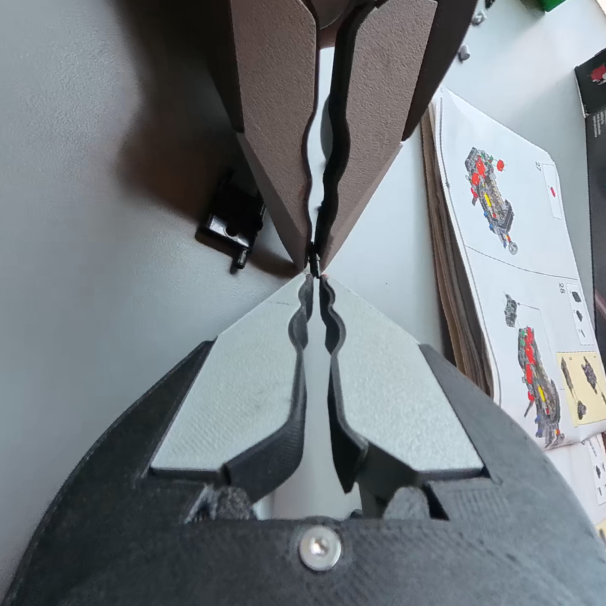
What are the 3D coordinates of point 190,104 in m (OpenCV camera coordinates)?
(-0.049, -0.086, 0.155)

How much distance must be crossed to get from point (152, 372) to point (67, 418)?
0.091 ft

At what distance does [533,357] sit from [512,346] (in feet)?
0.100

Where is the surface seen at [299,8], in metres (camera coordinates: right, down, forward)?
(-0.001, -0.086, 0.104)

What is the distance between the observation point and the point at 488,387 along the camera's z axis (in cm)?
19.0

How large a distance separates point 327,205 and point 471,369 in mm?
128

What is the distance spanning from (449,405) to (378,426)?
0.71 inches

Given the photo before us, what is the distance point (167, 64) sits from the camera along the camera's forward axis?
153 mm

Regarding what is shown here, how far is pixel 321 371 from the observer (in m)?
0.161

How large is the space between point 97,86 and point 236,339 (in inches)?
4.58

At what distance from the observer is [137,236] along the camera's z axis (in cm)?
13.3

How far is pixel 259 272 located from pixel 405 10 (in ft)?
0.341

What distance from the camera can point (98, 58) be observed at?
139mm

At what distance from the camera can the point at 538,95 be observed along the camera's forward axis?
0.358 metres

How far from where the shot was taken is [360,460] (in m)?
0.068

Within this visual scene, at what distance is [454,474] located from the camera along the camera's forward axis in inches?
2.44

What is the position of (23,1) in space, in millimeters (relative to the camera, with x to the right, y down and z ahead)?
(-99, -106, 130)

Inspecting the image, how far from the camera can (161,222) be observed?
0.454 ft
